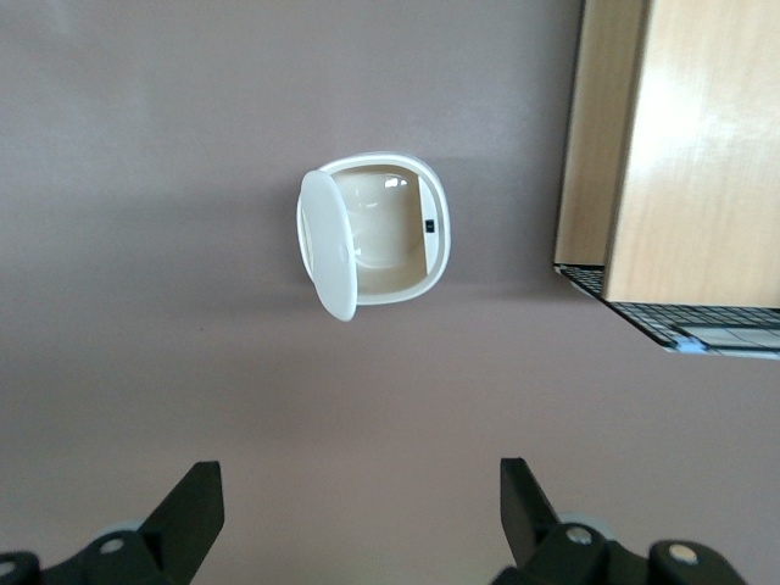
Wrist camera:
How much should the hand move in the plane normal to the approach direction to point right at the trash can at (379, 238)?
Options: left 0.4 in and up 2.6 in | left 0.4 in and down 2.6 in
left 0.4 in and up 2.6 in

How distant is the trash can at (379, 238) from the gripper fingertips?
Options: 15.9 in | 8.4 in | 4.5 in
15.9 in

